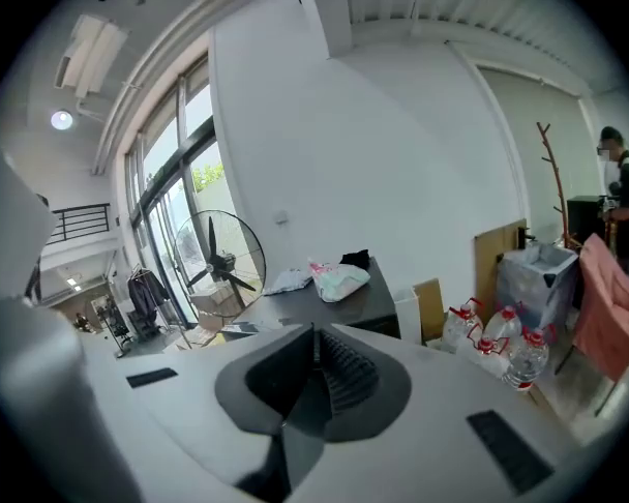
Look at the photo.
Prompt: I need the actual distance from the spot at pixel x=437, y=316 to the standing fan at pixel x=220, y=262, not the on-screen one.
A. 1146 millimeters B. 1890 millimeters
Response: B

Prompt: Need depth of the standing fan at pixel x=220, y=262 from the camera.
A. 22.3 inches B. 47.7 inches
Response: B

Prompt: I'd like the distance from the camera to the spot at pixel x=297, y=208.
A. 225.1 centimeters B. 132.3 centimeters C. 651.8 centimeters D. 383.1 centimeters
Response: B

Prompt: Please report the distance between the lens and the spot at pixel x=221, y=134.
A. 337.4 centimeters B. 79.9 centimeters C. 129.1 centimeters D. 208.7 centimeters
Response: C

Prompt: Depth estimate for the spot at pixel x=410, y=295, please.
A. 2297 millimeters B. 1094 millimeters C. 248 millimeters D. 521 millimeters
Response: B

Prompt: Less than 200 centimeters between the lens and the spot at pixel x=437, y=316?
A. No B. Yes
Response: B

